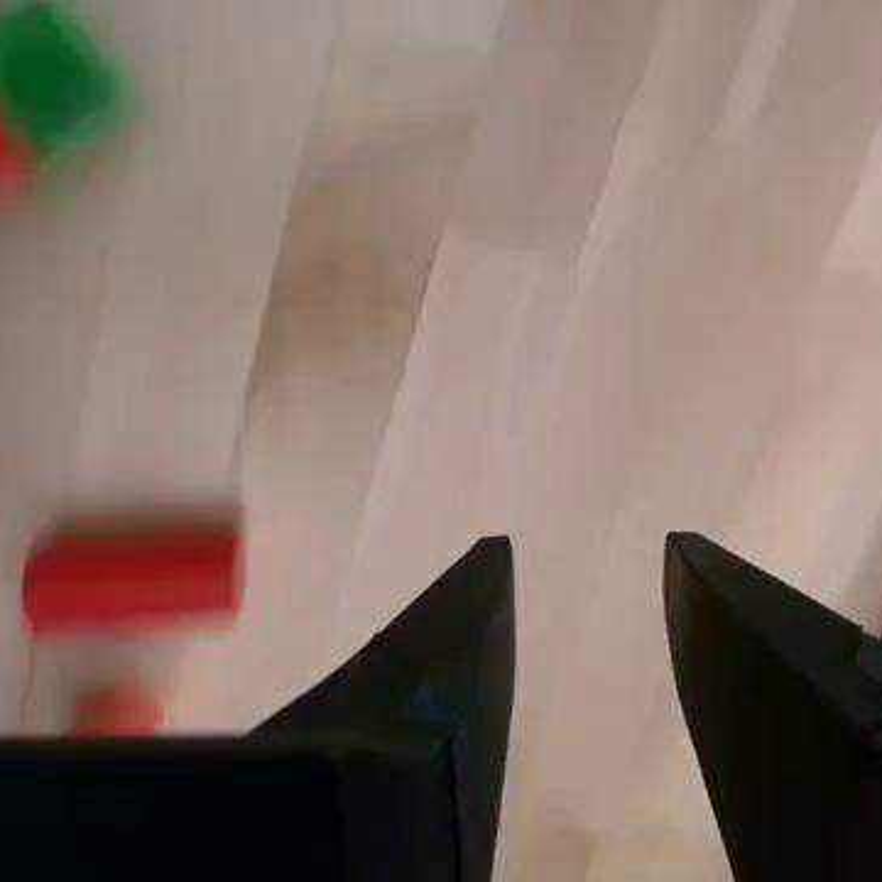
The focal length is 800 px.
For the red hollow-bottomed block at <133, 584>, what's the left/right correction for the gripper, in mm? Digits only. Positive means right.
-119
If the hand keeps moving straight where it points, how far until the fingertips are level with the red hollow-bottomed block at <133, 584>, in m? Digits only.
0.114
